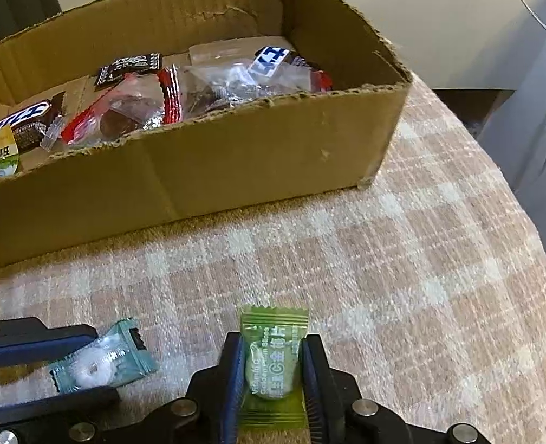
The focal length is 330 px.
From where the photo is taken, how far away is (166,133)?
0.097 metres

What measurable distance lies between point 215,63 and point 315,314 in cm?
17.6

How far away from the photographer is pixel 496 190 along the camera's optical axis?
6.54 inches

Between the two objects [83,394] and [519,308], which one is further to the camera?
[519,308]

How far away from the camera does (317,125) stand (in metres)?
0.115

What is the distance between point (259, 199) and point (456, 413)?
128mm

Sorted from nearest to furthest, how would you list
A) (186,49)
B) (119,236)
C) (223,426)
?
(223,426), (119,236), (186,49)

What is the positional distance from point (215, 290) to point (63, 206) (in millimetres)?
72

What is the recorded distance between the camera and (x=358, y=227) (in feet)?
0.496

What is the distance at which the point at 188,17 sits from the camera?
21.0 centimetres

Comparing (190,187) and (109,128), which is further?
(109,128)

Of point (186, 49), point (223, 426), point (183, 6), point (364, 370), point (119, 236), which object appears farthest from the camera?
point (186, 49)

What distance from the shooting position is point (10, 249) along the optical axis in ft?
0.405

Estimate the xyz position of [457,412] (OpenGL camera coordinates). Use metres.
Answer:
(0.078, -0.077, -0.106)

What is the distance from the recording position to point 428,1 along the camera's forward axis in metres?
0.300

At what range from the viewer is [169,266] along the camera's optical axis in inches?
5.51

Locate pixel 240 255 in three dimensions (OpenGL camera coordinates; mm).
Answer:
(-14, -14, -144)

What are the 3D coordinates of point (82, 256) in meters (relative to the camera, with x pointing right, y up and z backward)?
(-0.091, -0.014, -0.141)

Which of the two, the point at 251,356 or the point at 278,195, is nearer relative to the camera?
the point at 251,356

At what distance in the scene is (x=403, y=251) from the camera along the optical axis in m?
0.145

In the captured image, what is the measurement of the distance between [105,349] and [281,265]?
8.2cm

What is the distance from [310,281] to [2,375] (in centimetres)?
15.4

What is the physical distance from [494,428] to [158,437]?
5.36 inches
